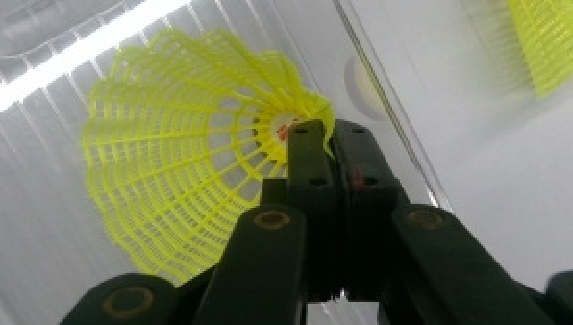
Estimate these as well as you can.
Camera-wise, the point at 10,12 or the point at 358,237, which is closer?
the point at 358,237
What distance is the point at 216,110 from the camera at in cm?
16.8 centimetres
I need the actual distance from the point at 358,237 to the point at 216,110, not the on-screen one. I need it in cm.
9.9 centimetres
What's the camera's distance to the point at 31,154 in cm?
15.4 centimetres
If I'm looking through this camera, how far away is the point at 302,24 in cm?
18.2 centimetres
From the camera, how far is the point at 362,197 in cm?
8.5 centimetres
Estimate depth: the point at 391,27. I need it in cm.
19.2 centimetres
